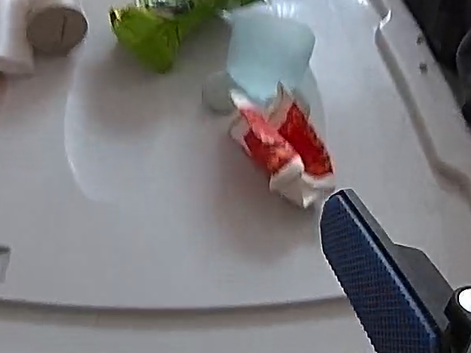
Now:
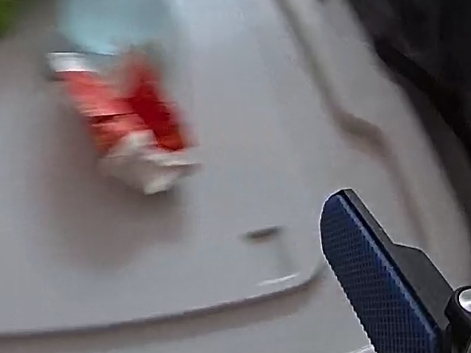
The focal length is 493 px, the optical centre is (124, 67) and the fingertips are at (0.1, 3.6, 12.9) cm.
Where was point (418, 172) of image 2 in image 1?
out of view
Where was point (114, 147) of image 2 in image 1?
[281, 168]
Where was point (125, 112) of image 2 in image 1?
[282, 143]
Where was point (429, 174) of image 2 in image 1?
out of view
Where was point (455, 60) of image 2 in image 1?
out of view
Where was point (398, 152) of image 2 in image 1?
out of view
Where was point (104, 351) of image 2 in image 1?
[259, 325]
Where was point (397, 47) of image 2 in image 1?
out of view
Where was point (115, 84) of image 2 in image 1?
[277, 119]
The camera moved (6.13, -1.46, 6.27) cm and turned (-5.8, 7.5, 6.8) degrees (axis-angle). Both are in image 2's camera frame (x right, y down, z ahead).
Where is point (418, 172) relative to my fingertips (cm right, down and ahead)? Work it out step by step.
In image 1: out of view, so can't triangulate
Depth by eye: about 21.7 cm
Right of the camera: about 15.2 cm
Down from the camera: about 5.4 cm
From the fingertips = (right, down, depth) - fingertips = (15.2, 5.4, 21.7) - (0.1, 3.6, 12.9) = (15.1, 1.8, 8.8) cm
Between the fingers? no
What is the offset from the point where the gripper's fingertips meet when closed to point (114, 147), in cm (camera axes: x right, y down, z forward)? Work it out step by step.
In image 1: (281, 168)
Lens distortion: too large to triangulate
Depth by eye: about 21.8 cm
Right of the camera = (x - centre x) * depth / focal length = (114 - 124) * 21.8 / 493 = -0.4 cm
Down from the camera = (y - centre y) * depth / focal length = (147 - 67) * 21.8 / 493 = 3.5 cm
From the fingertips = (right, down, depth) - fingertips = (-0.4, 3.5, 21.8) - (0.1, 3.6, 12.9) = (-0.5, -0.1, 8.9) cm
Between the fingers? no
